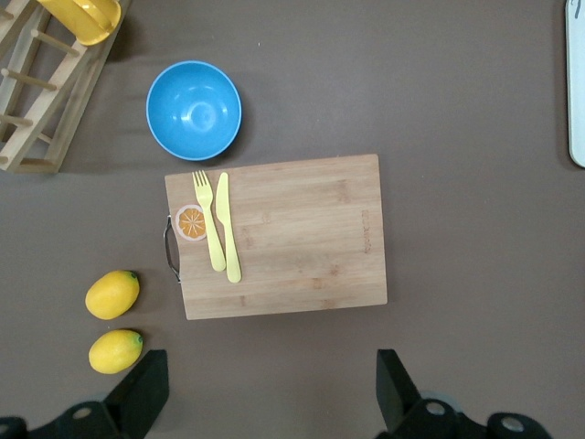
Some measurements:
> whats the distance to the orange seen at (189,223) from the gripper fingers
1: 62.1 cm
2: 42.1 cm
2
